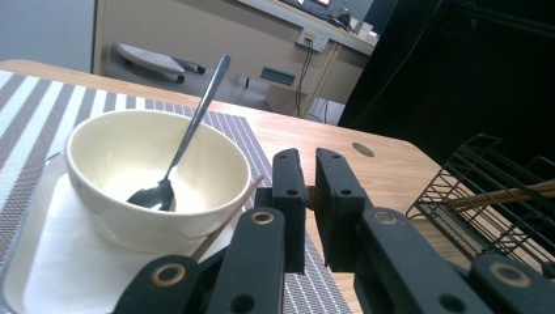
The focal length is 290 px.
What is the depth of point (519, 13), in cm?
116.5
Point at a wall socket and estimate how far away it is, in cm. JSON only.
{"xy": [306, 34], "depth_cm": 153.8}
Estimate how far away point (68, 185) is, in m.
0.222
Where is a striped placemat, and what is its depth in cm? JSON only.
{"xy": [45, 106], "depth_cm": 29.5}
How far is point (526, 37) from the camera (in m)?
1.161
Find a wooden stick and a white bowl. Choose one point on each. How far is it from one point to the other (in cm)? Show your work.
Wooden stick: pixel (200, 250), depth ~ 22.1 cm
White bowl: pixel (122, 144), depth ~ 22.2 cm
Difference in the image plane ~ 10.4 cm
Depth difference = 22.2 - 22.1 = 0.1 cm
Distance = sqrt(difference in the image plane**2 + depth difference**2) = sqrt(10.4**2 + 0.1**2) = 10.4 cm
